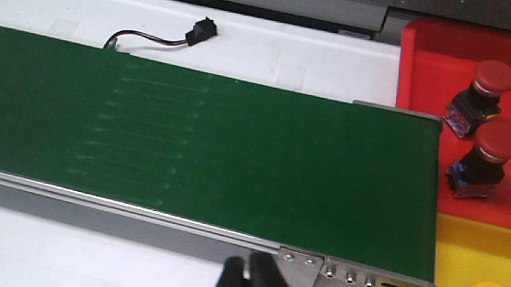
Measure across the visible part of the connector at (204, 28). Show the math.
Real span ≈ 3.9 cm
Endpoints: (186, 37), (215, 24)
Span in the image = √((215 - 186)² + (37 - 24)²) = 32 px
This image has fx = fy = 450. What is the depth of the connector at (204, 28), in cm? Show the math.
Depth = focal length · real span / span in the image = 450 · 3.9 / 32 = 54.8 cm
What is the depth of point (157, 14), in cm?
56.8
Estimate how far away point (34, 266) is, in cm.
38.4
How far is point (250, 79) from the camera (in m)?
0.511
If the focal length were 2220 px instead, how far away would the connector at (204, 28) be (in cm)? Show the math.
Depth = focal length · real span / span in the image = 2220 · 3.9 / 32 = 270.6 cm
